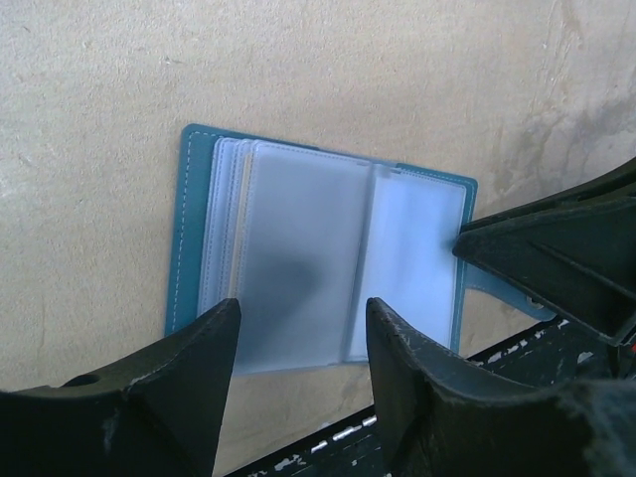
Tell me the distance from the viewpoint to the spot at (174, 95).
The depth is 5.8 inches.

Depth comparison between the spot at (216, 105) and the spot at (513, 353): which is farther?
Farther: the spot at (513, 353)

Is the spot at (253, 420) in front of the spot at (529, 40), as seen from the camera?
yes

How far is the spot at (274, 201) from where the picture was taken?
6.7 inches or so.

